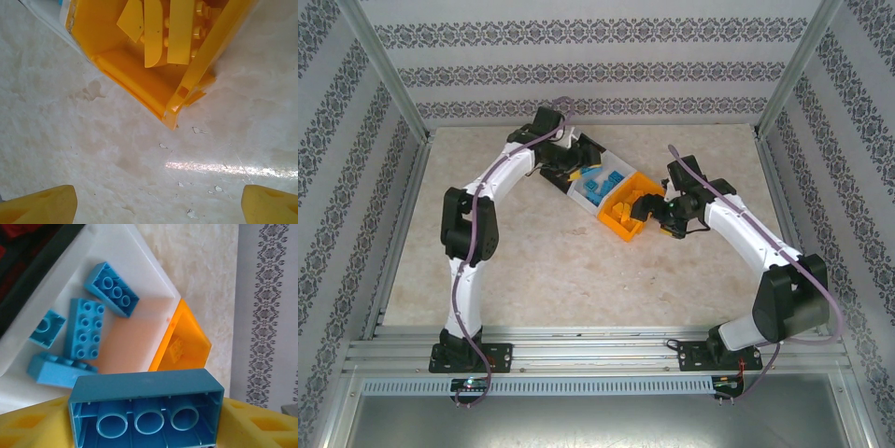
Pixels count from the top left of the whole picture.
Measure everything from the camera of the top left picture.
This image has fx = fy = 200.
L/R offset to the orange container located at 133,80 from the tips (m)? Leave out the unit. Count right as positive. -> -0.024
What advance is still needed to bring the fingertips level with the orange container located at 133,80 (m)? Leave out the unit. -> 0.120
